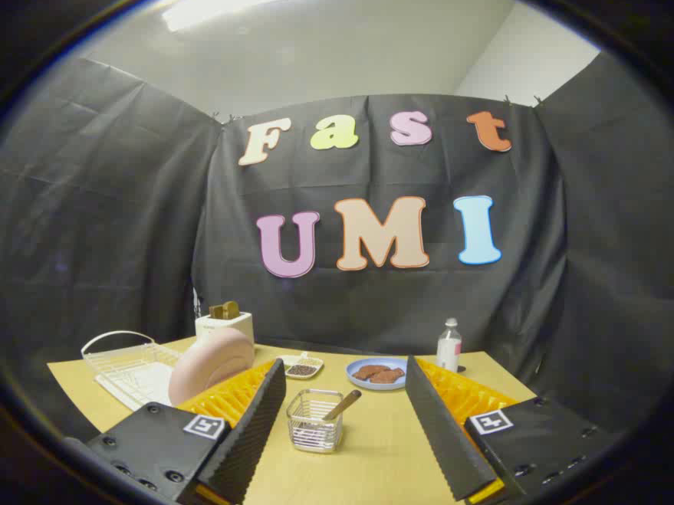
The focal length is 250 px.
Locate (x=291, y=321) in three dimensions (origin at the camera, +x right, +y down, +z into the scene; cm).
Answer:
(-18.9, 32.4, 98.8)

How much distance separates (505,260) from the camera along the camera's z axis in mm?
766

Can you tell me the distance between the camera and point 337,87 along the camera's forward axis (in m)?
1.121

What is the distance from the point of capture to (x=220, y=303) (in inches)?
42.21

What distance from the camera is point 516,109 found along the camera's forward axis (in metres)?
0.806

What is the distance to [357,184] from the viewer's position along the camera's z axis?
0.990 m

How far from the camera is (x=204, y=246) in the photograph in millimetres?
1100

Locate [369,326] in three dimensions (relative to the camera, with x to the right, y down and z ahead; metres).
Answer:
(0.119, 0.320, 0.900)

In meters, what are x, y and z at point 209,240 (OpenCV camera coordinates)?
(-0.606, -0.073, 1.088)

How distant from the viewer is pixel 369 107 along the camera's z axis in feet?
3.434

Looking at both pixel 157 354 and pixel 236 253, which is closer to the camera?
pixel 157 354

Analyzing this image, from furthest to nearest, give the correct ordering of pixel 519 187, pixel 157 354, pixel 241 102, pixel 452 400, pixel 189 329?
pixel 241 102, pixel 189 329, pixel 519 187, pixel 157 354, pixel 452 400

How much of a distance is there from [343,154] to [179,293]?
1038 mm

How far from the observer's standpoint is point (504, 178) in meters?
0.817

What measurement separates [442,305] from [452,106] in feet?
3.508

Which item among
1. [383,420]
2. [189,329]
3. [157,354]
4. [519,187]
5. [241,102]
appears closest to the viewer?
[383,420]

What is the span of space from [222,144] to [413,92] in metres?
1.103

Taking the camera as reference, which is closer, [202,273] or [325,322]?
[325,322]

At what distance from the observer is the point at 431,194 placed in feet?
2.964

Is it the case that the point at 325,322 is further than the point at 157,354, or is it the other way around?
the point at 325,322

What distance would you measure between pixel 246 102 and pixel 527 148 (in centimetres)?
158.0

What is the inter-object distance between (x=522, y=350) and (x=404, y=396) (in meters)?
0.584

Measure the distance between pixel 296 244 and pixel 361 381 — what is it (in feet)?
2.227
